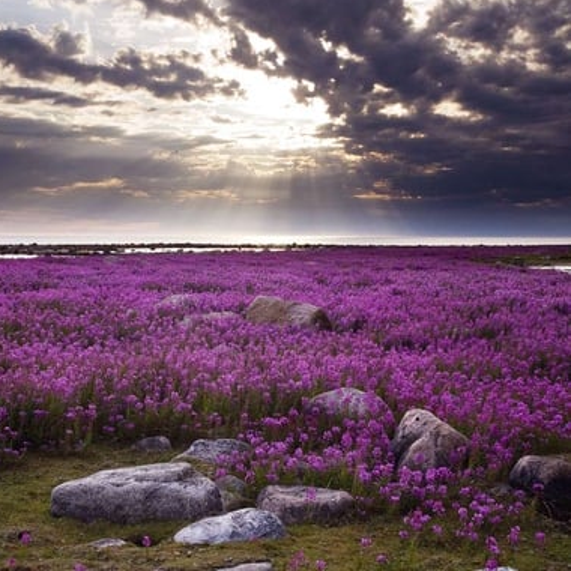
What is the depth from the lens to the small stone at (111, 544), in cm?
469.5
